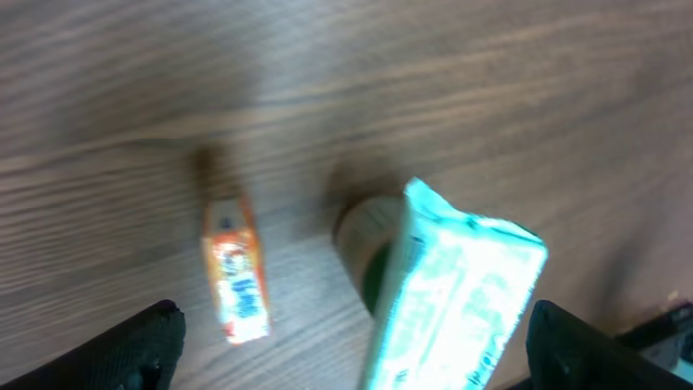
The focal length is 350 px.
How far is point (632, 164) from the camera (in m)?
0.325
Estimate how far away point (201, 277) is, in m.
0.240
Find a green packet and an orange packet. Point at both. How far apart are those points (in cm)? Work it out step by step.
Green packet: pixel (444, 264), depth ≈ 15.4 cm
Orange packet: pixel (232, 248), depth ≈ 18.1 cm
Gap in the image plane ≈ 10.2 cm
Depth gap = 18.1 - 15.4 = 2.7 cm
Distance = √(gap in the image plane² + depth gap²) = √(10.2² + 2.7²) = 10.6 cm
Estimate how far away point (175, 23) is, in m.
0.185
